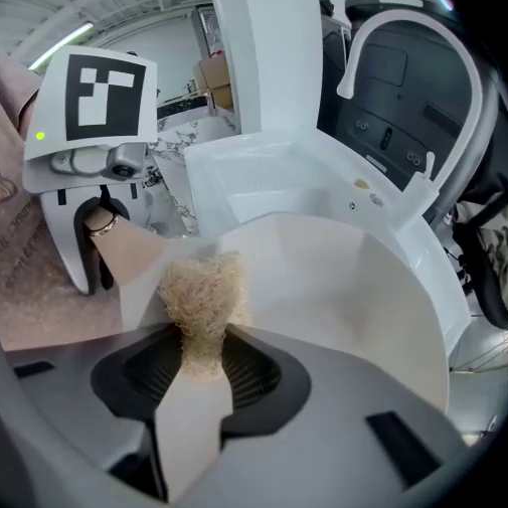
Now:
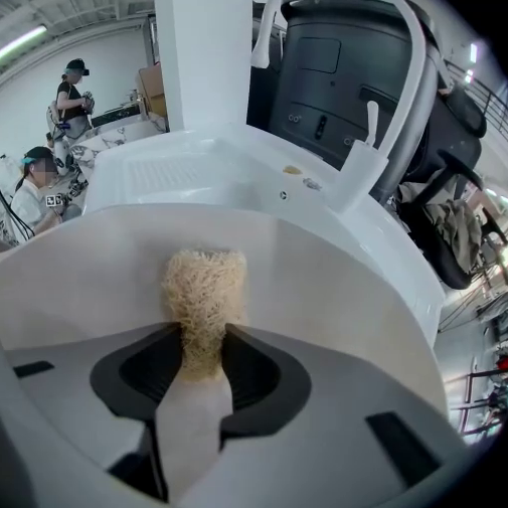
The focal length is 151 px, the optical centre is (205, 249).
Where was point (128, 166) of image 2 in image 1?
[216, 164]
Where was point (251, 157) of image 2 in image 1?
[326, 166]
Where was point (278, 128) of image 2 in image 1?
[345, 132]
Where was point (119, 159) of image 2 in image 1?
[206, 156]
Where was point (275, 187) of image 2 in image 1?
[345, 197]
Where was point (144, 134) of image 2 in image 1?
[219, 130]
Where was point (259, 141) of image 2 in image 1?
[332, 150]
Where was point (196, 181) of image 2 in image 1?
[278, 184]
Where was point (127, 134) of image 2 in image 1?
[199, 128]
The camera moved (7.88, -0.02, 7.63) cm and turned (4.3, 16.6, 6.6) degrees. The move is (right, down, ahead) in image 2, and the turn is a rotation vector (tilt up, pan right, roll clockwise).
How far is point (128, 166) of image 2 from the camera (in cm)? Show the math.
Same point in image 1: (216, 164)
Lens distortion: too large to triangulate
Estimated depth ≈ 32.9 cm
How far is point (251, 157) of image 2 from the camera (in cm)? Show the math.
Same point in image 1: (326, 166)
Lens distortion: too large to triangulate
Estimated depth ≈ 32.6 cm
